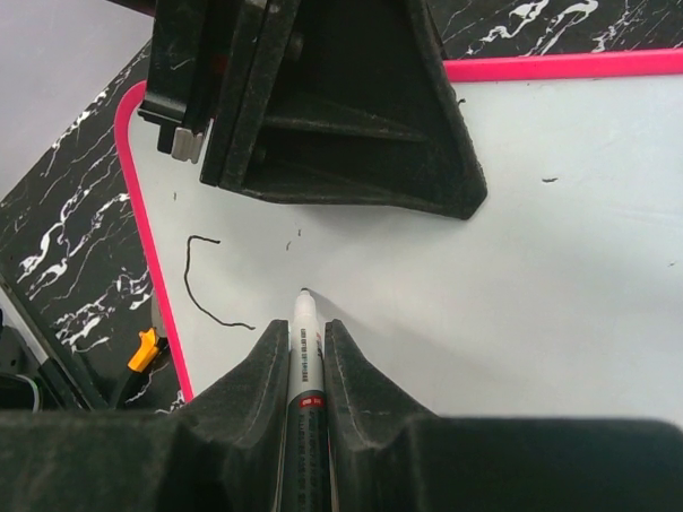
Looking at this photo, is point (302,147) or point (313,270) farther from where the picture was taken?
Answer: Point (313,270)
Depth to point (516,76), please.
Answer: Approx. 14.1 centimeters
So how far away from us is point (285,458) in this picture?
Answer: Approx. 9.3 centimeters
how far away is point (133,104) from point (516,76)
Answer: Approx. 14.0 centimeters
